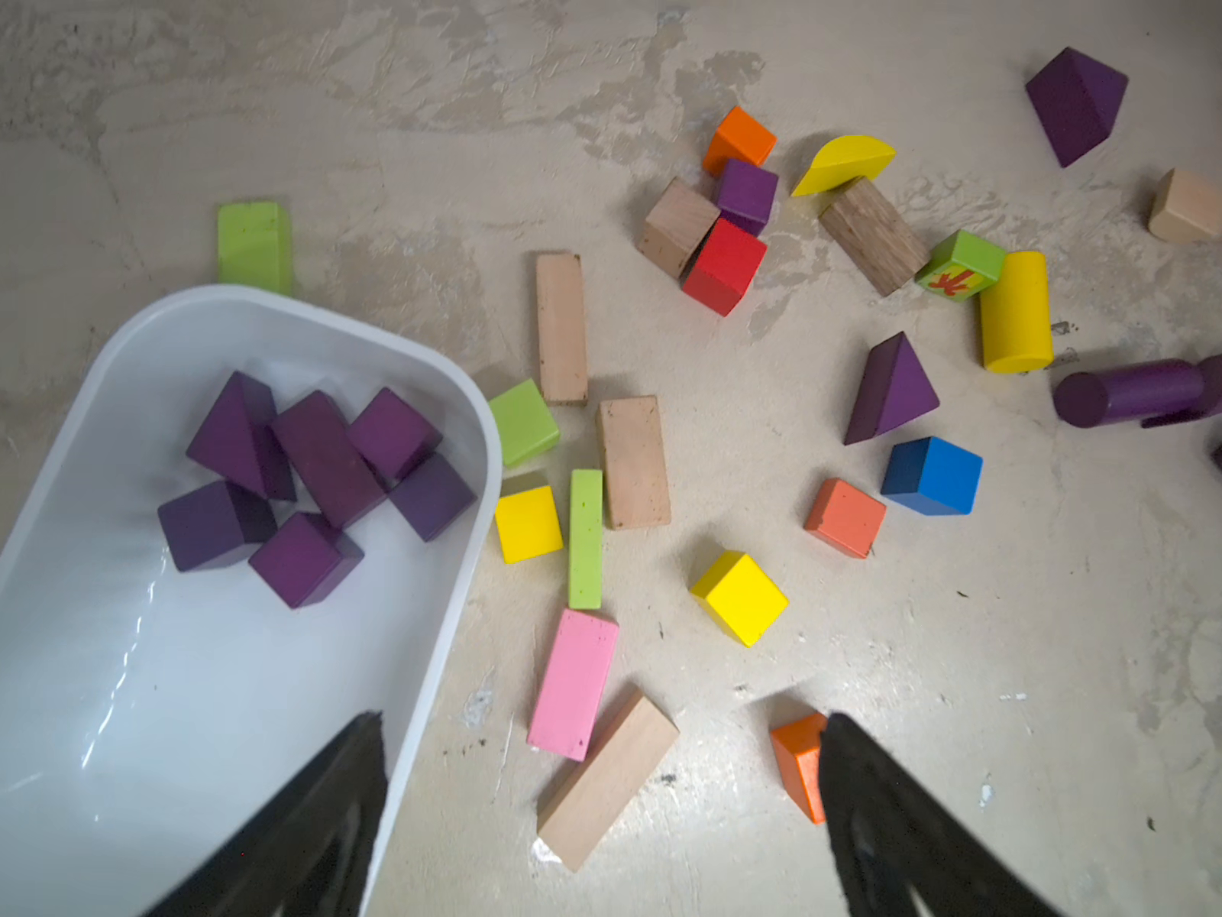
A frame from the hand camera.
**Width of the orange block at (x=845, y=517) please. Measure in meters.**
Around 0.034 meters across.

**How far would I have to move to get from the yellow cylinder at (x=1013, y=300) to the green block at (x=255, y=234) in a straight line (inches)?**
~15.6 inches

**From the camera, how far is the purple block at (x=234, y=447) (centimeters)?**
About 22.8 centimeters.

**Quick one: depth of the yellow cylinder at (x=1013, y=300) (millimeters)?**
Looks like 276 millimeters.

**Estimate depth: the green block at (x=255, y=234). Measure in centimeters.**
Around 25.6 centimeters.

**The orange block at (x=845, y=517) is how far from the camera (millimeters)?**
Close to 261 millimeters.

